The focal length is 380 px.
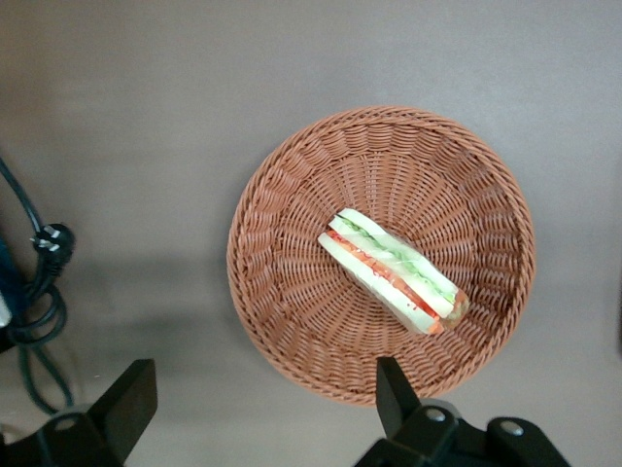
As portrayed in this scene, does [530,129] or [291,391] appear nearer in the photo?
[530,129]

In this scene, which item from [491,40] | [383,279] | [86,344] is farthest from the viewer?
[86,344]

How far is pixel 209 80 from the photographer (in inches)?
15.12

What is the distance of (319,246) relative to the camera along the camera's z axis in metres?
0.399

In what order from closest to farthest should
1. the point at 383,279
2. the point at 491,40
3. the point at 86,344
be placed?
the point at 383,279, the point at 491,40, the point at 86,344

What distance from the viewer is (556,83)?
38.2cm

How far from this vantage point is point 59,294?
422 mm

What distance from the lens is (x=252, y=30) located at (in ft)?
1.234

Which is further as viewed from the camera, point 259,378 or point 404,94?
point 259,378

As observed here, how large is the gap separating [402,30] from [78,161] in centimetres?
36.3

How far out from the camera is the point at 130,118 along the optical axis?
1.282ft

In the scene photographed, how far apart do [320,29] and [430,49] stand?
11.2 centimetres

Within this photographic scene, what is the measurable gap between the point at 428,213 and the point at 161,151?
11.27 inches

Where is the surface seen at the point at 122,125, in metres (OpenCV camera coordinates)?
(-0.200, -0.118, 0.392)

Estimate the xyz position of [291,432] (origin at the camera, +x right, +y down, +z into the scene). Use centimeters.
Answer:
(-2.7, 23.1, 44.8)

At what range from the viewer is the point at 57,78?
0.385 meters

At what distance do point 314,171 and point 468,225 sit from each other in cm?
17.1

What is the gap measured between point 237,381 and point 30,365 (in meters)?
0.241

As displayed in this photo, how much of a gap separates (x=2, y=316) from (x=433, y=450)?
0.393 metres

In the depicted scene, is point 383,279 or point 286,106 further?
point 286,106

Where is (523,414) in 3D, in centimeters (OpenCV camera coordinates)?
(24.8, 20.8, 44.2)

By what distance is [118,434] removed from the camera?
11.4cm

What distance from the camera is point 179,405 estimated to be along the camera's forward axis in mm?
443
